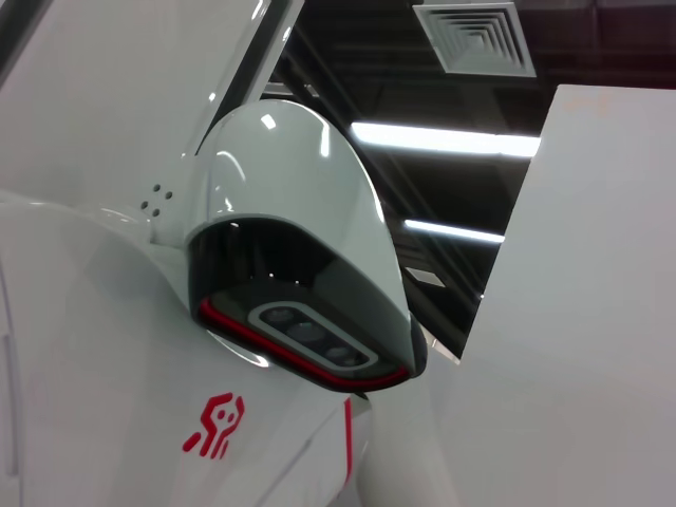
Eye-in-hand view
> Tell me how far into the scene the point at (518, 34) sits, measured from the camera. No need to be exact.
288 cm
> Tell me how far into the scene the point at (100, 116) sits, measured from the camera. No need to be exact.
39 cm
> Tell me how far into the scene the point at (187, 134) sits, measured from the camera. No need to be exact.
45 cm
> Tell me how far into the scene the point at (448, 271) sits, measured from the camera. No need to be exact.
437 cm
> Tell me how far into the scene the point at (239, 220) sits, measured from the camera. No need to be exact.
23 cm
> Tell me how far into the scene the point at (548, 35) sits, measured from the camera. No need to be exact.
288 cm
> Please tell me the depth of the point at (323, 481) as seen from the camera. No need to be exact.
40 cm
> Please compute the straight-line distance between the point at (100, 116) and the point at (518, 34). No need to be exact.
281 cm
